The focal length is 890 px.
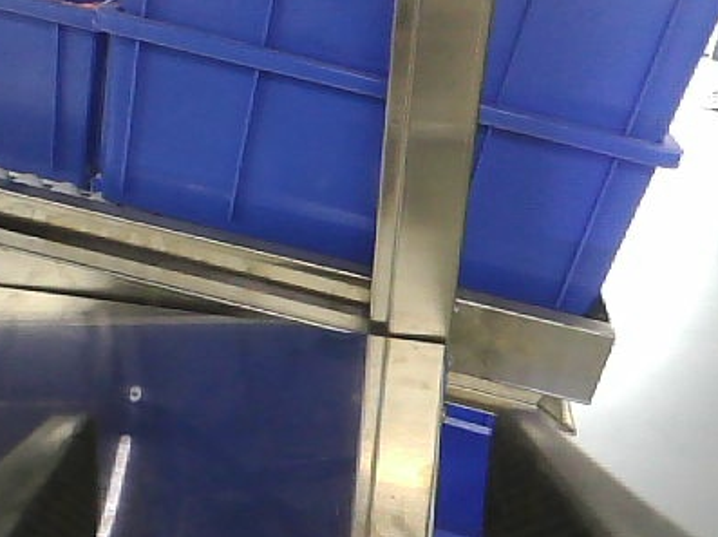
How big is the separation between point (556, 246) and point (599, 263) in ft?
0.122

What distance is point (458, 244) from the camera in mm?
664

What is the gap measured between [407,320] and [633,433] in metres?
1.459

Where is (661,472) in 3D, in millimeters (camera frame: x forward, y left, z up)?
(1894, -612, -417)

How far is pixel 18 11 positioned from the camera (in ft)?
2.445

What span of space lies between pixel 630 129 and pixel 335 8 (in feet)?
0.808

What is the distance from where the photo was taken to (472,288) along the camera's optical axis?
2.572 feet

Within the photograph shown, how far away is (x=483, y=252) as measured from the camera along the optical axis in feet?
2.533

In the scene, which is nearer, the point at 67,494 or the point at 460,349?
the point at 67,494

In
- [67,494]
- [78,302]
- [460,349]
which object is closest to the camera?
[67,494]

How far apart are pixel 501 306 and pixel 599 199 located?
11.6cm

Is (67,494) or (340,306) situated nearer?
(67,494)

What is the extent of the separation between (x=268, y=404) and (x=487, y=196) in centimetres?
26.8

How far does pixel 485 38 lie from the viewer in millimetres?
597

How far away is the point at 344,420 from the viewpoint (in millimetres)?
596

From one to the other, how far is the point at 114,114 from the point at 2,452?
1.091 ft

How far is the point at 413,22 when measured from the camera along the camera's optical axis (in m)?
0.600

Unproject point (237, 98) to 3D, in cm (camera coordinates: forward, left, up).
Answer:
(73.4, 10.0, 14.1)

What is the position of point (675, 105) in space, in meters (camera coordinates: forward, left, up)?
(0.695, -0.237, 0.123)

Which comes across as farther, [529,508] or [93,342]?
[93,342]

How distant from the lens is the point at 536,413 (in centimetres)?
80.5

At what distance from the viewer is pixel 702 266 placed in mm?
2803

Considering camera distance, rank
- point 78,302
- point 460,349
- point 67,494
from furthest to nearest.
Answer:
point 460,349 > point 78,302 > point 67,494
